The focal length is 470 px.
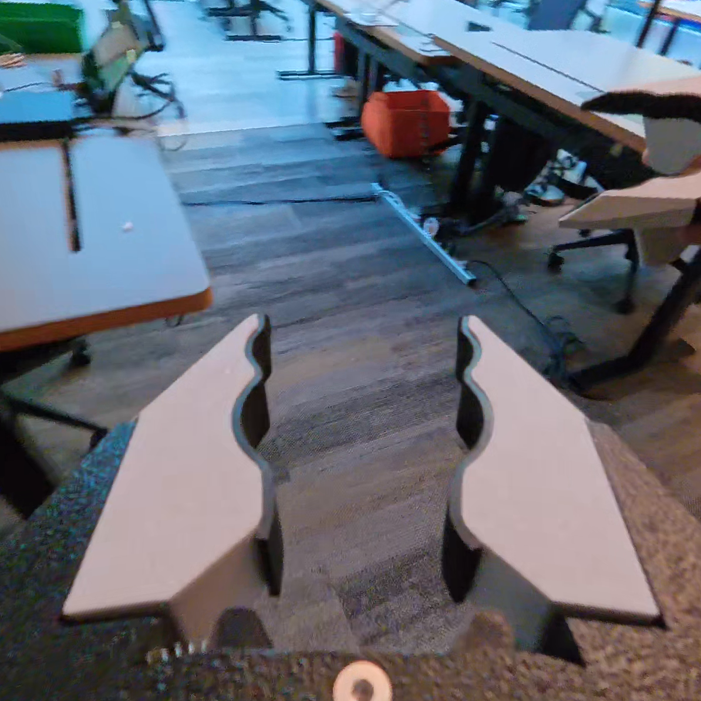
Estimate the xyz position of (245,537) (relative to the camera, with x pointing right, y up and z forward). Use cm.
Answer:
(-1.5, -2.8, 7.0)

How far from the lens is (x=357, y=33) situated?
7.897ft

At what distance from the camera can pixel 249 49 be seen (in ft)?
14.75

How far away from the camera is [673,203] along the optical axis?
0.786 feet

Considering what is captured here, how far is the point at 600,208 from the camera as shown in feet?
0.84

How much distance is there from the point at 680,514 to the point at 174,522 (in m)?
0.08

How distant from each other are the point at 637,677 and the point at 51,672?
68 mm

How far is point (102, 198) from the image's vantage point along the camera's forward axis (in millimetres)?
850

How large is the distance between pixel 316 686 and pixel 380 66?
3345mm

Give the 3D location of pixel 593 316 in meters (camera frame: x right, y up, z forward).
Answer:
(1.003, 0.135, 1.919)

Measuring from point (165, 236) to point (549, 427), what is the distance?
786mm

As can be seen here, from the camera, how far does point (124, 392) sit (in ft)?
4.95

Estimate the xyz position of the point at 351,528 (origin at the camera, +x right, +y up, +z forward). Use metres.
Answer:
(0.006, -0.470, 1.218)

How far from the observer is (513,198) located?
265.5cm

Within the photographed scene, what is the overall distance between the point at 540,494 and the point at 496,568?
0.055 feet

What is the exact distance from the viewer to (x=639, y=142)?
3.694ft

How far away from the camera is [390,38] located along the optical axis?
80.04 inches
